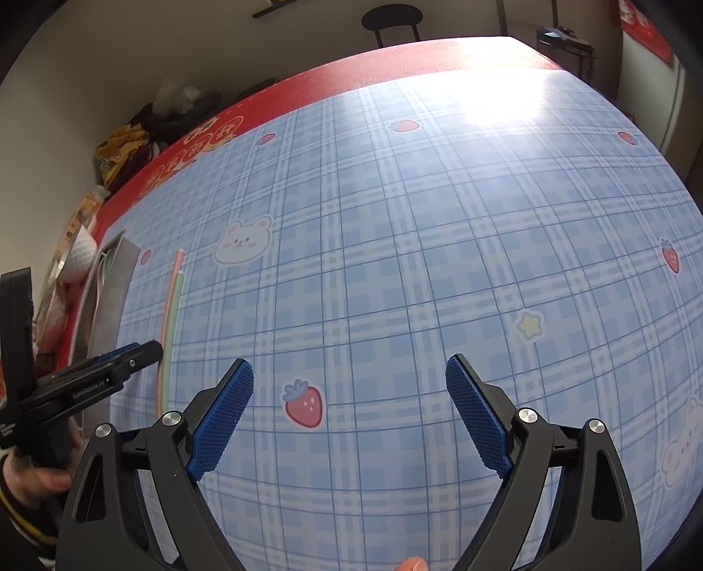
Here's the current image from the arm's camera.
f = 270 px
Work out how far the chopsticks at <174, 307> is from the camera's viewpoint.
22.0 cm.

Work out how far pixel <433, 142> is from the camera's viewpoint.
20.2 cm.

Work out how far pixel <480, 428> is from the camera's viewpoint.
7.5 cm.

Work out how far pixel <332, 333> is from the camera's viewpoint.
16.0 cm.

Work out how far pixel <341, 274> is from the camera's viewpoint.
17.5 cm.

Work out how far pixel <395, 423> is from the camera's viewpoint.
12.7 cm.

